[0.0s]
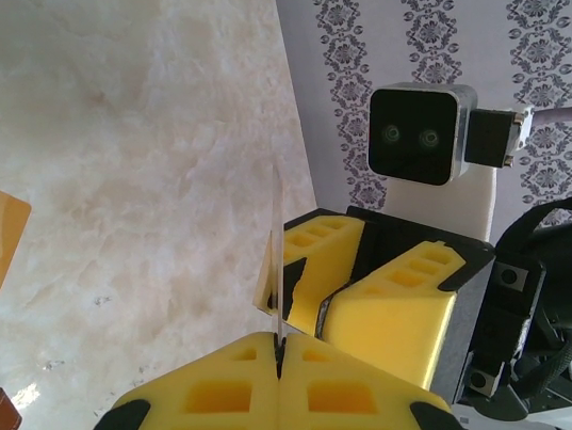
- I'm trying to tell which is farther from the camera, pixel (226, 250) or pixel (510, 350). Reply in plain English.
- From the camera's viewpoint, the farther of pixel (226, 250) and pixel (510, 350) is pixel (226, 250).
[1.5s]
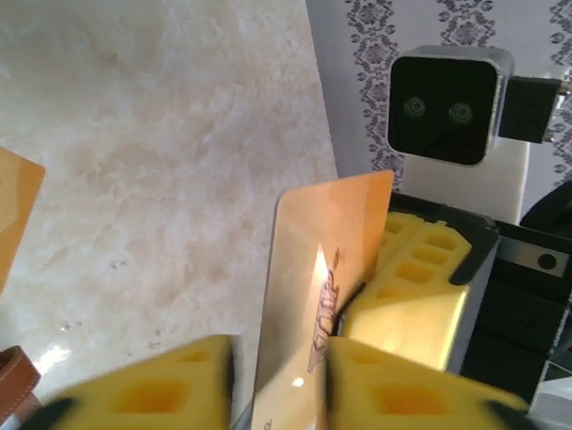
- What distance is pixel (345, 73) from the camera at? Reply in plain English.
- Pixel (345, 73) sits 67.3 cm from the camera.
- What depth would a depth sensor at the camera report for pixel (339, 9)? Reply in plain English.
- By my estimate, pixel (339, 9) is 64.0 cm from the camera.
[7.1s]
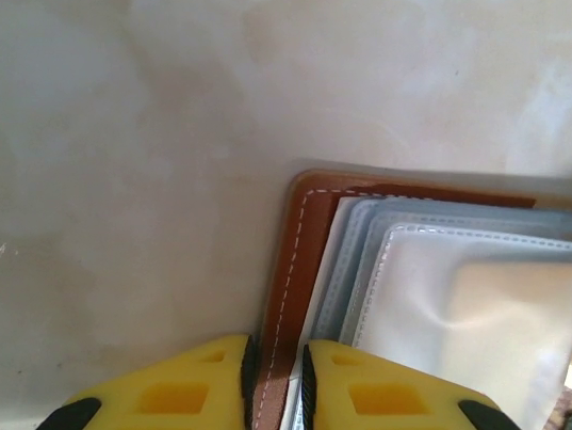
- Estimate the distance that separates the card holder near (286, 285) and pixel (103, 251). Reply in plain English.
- Measured in 3D, the distance from the card holder near (286, 285) to pixel (103, 251) is 3.6 cm.
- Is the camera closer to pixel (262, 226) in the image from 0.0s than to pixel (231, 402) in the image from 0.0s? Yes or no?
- no
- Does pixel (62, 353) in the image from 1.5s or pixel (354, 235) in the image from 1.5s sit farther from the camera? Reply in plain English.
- Of pixel (62, 353) in the image from 1.5s and pixel (354, 235) in the image from 1.5s, the one sitting further away is pixel (62, 353) in the image from 1.5s.
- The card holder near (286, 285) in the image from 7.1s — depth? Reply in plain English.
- The distance between the lens and the card holder near (286, 285) in the image from 7.1s is 8.6 cm.
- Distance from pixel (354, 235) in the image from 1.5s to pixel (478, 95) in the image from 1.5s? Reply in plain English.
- The vector from pixel (478, 95) in the image from 1.5s to pixel (354, 235) in the image from 1.5s has a length of 8.7 cm.
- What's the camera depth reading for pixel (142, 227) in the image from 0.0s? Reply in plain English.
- Along the camera's viewing axis, pixel (142, 227) in the image from 0.0s is 34.9 cm out.
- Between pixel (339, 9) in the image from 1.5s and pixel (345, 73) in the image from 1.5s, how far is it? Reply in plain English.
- The direct distance between pixel (345, 73) in the image from 1.5s and pixel (339, 9) in the image from 1.5s works out to 9.6 cm.
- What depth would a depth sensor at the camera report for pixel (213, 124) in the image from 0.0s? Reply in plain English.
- Pixel (213, 124) in the image from 0.0s has a depth from the camera of 45.2 cm.
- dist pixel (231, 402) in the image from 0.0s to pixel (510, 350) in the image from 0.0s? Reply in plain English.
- The distance separating pixel (231, 402) in the image from 0.0s and pixel (510, 350) in the image from 0.0s is roughly 14.2 cm.
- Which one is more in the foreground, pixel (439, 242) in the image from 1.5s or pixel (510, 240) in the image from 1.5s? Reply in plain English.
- Pixel (439, 242) in the image from 1.5s and pixel (510, 240) in the image from 1.5s differ in depth, and the closer of them is pixel (439, 242) in the image from 1.5s.
